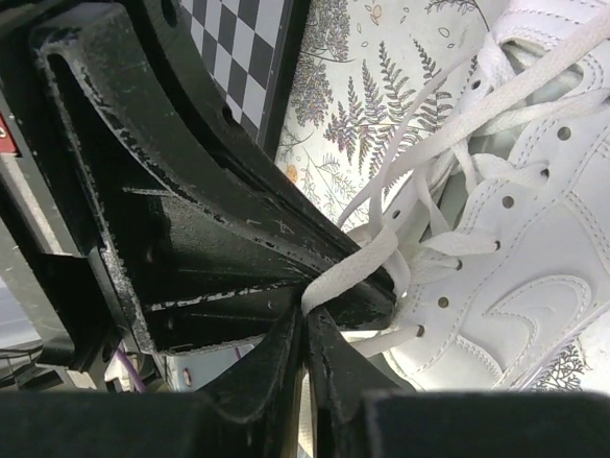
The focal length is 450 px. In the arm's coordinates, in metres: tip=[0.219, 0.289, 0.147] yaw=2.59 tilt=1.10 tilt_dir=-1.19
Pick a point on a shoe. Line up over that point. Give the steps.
Shoe: pixel (578, 166)
Spot straight below the gripper: (549, 243)
Error right in the image ≈ 0.042 m
Error up in the image ≈ 0.046 m
Image right, in the arm's axes = (cos(yaw), sin(yaw)) = (cos(2.59), sin(2.59)) = (-0.852, 0.524)
Image up, in the arm's axes = (-sin(yaw), cos(yaw)) = (-0.524, -0.852)
Move = error right · image right + error up · image up = 0.042 · (-0.852, 0.524) + 0.046 · (-0.524, -0.852) = (-0.060, -0.017) m
Goal = tip + move = (0.219, 0.289) + (-0.060, -0.017) = (0.159, 0.272) m
Distance to move = √((-0.060)² + (-0.017)²) = 0.062 m
Already lined up (within 0.02 m)? 0.062 ≥ 0.02, so no
